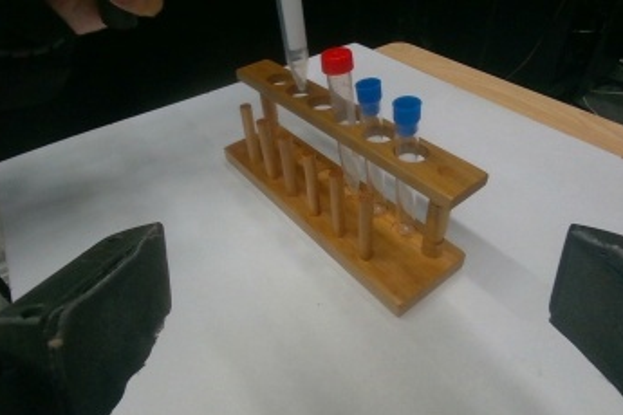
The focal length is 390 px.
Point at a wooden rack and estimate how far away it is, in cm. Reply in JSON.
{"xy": [399, 266], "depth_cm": 27.2}
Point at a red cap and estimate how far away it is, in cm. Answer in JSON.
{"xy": [336, 56], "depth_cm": 25.0}
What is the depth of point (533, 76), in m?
1.451
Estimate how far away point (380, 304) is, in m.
0.269
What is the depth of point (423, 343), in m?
0.245
